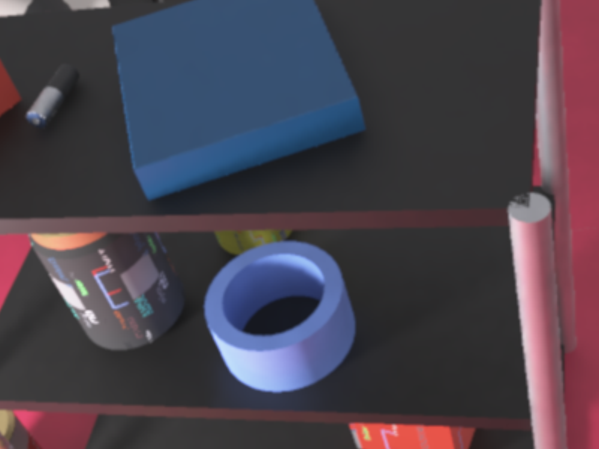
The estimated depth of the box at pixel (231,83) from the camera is 59.1 cm.
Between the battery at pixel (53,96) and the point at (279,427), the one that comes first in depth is the battery at pixel (53,96).
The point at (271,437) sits 91.8 cm from the camera.
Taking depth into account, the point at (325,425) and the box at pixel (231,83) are 42.7 cm apart.
